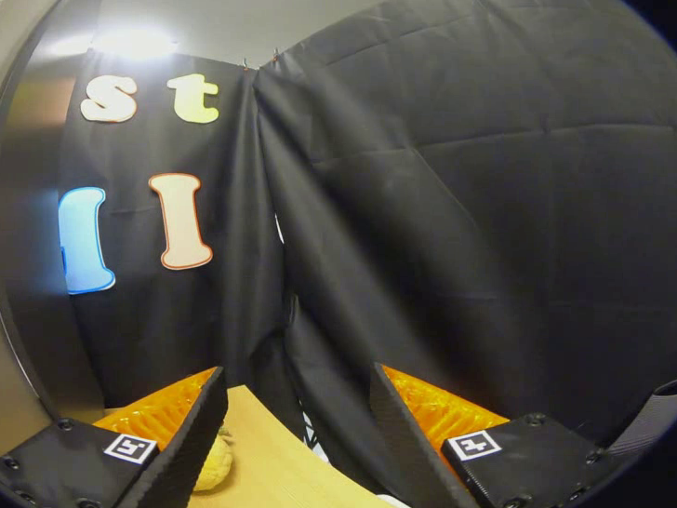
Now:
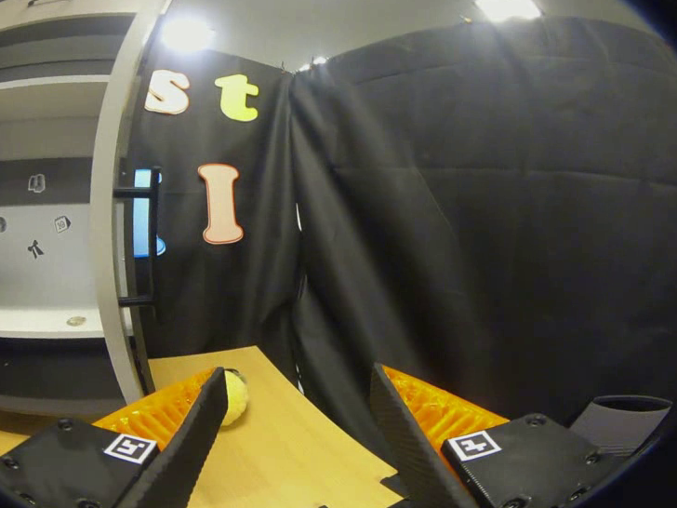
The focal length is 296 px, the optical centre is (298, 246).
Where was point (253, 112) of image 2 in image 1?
[213, 112]
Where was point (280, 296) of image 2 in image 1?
[268, 323]
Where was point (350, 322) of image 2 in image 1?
[354, 349]
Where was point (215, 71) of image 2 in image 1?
[167, 72]
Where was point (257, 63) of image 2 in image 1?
[216, 62]
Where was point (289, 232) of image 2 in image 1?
[270, 246]
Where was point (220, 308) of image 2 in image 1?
[194, 344]
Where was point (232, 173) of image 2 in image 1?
[192, 183]
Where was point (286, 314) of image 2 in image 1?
[278, 345]
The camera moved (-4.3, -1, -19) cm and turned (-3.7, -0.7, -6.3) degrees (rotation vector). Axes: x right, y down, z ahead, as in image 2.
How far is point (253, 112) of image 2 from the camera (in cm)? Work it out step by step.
In image 1: (213, 112)
Lens distortion: too large to triangulate
Depth by eye ≈ 108.1 cm
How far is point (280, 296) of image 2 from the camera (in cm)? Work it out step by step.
In image 1: (268, 323)
Lens distortion: too large to triangulate
Depth by eye ≈ 108.3 cm
